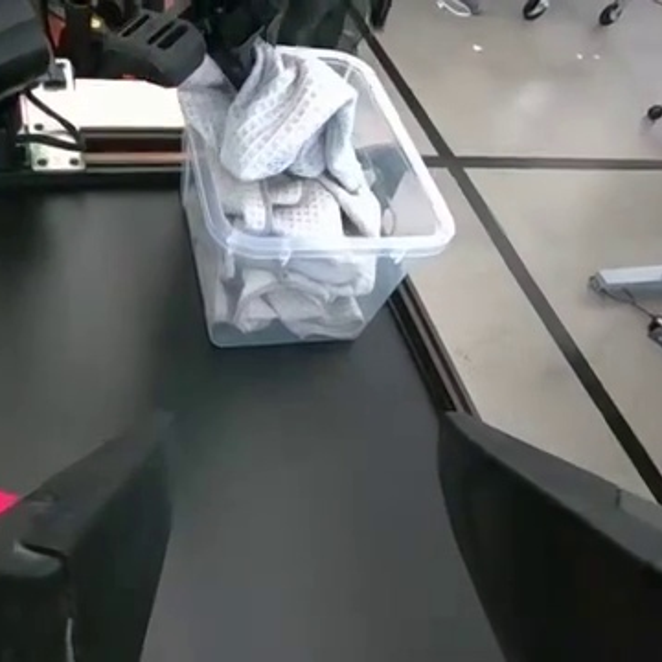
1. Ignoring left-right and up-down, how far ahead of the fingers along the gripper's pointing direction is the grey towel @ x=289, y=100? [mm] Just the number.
336
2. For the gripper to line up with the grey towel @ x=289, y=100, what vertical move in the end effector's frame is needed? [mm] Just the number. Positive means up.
64
